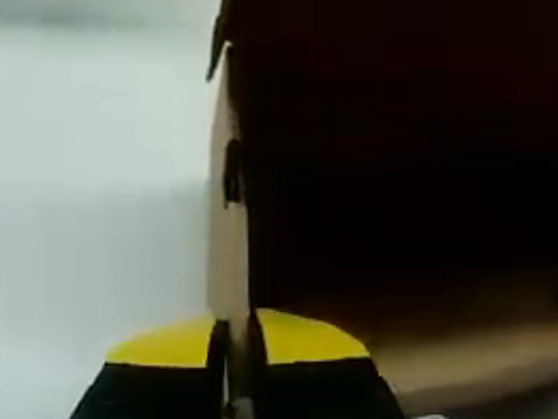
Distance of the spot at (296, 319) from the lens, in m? 0.110 m.
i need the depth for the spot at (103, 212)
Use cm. 23.4 cm.
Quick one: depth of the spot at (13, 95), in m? 0.273 m.
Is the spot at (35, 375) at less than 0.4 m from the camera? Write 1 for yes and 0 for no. 1
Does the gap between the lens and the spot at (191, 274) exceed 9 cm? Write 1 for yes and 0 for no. 1
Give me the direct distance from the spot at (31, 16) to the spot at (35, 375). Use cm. 31.9 cm.
